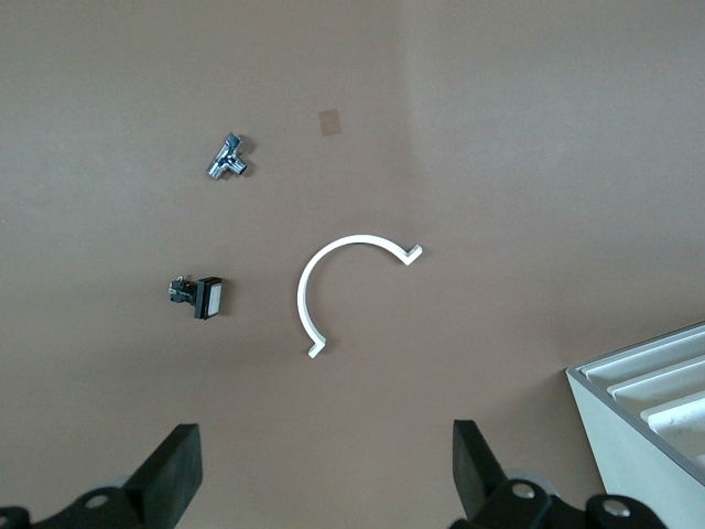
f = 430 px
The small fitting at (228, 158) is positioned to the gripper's left.
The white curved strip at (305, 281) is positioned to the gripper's left.
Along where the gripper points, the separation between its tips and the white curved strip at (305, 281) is 37.8 cm.
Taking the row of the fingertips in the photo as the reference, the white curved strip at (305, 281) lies above it.
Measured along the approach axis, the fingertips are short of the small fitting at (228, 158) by 36.7 cm.
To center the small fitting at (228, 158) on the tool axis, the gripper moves 14.4 cm left and 16.5 cm up.
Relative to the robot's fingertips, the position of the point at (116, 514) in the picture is lower.
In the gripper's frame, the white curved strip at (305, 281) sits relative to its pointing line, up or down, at 1.4 cm up.
